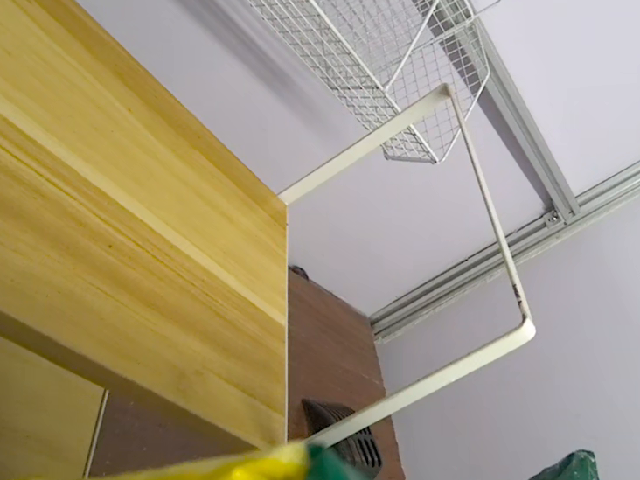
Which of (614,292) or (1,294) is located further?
(614,292)

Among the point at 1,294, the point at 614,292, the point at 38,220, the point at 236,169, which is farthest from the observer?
the point at 614,292

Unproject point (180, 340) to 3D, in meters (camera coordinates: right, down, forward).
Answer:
(-0.062, 0.045, 0.300)

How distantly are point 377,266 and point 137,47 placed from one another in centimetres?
46.1

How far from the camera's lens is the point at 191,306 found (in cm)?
31.8

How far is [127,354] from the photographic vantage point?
271mm

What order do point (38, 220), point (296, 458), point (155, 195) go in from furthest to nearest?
1. point (155, 195)
2. point (38, 220)
3. point (296, 458)

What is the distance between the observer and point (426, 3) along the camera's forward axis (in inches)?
24.10

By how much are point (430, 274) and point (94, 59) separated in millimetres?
707

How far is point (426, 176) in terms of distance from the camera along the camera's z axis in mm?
828

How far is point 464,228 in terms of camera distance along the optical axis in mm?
908

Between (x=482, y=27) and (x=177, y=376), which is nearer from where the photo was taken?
(x=177, y=376)

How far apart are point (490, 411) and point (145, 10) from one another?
660 millimetres

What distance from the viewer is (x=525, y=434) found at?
0.818 meters

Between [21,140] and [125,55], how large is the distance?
0.377ft

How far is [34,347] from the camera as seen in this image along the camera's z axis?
24.9 cm

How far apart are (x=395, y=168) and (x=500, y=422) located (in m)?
0.388

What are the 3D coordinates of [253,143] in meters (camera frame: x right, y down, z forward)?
(-0.072, -0.109, 0.753)

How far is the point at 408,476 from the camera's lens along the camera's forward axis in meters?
0.898

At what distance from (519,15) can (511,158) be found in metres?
0.230

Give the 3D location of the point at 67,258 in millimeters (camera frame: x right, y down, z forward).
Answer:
(-99, 7, 272)

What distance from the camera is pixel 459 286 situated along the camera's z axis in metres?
0.951

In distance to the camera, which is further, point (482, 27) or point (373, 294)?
point (373, 294)
